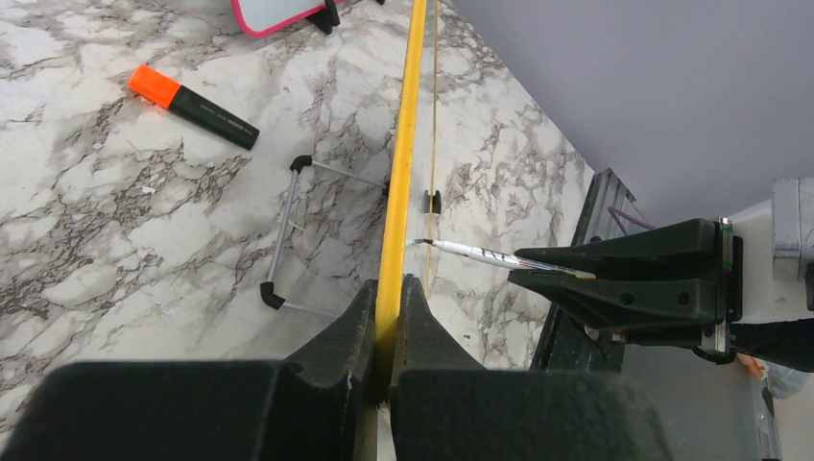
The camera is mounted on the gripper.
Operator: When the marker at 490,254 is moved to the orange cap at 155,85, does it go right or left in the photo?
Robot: left
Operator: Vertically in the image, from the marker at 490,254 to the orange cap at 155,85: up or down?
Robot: up
